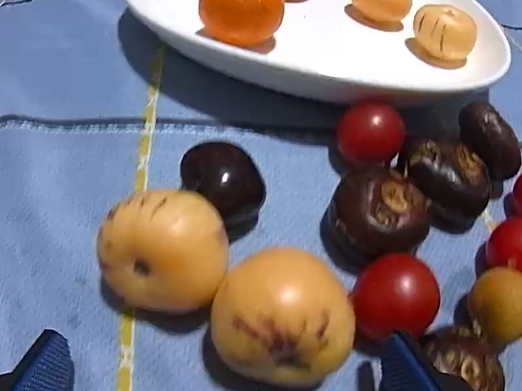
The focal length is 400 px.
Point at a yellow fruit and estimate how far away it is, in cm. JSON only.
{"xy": [281, 316], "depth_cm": 9.6}
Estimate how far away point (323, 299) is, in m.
0.100
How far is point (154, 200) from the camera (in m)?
0.115
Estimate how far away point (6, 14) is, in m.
0.260
